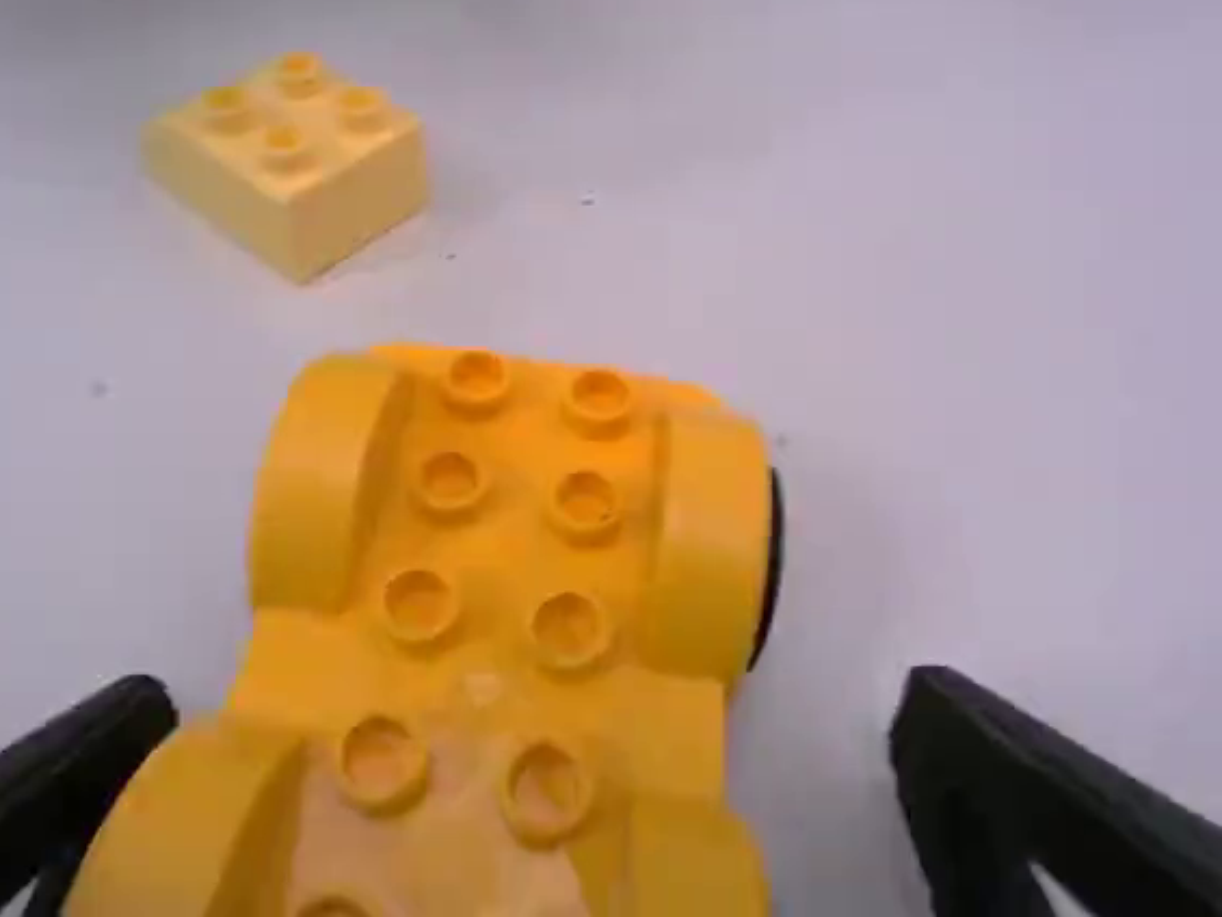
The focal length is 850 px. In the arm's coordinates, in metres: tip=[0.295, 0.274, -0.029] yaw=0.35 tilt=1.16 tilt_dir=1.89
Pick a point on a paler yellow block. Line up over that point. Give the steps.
Paler yellow block: pixel (297, 158)
Spot straight below the gripper: (538, 718)
Error right in the picture: about -0.041 m
Error up in the picture: about 0.092 m
Picture right, in the arm's axes = (cos(yaw), sin(yaw)) = (cos(0.35), sin(0.35)) = (0.939, 0.343)
Picture up, in the arm's axes = (-sin(yaw), cos(yaw)) = (-0.343, 0.939)
Move = error right * picture right + error up * picture up = -0.041 * (0.939, 0.343) + 0.092 * (-0.343, 0.939) = (-0.070, 0.072) m
Target = tip + move = (0.295, 0.274) + (-0.070, 0.072) = (0.225, 0.346) m
Length of the move = sqrt((-0.070)^2 + 0.072^2) = 0.100 m
Lined up to begin with (within 0.02 m)? 0.100 >= 0.02, so no
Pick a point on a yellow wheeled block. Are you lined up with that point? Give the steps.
Yellow wheeled block: pixel (509, 554)
Spot straight below the gripper: (538, 718)
Error right in the picture: about -0.003 m
Error up in the picture: about 0.014 m
Picture right, in the arm's axes = (cos(yaw), sin(yaw)) = (cos(0.35), sin(0.35)) = (0.939, 0.343)
Picture up, in the arm's axes = (-sin(yaw), cos(yaw)) = (-0.343, 0.939)
Move = error right * picture right + error up * picture up = -0.003 * (0.939, 0.343) + 0.014 * (-0.343, 0.939) = (-0.008, 0.012) m
Target = tip + move = (0.295, 0.274) + (-0.008, 0.012) = (0.287, 0.286) m
Length of the move = sqrt((-0.008)^2 + 0.012^2) = 0.014 m
Lined up (within 0.02 m)? 0.014 < 0.02, so yes
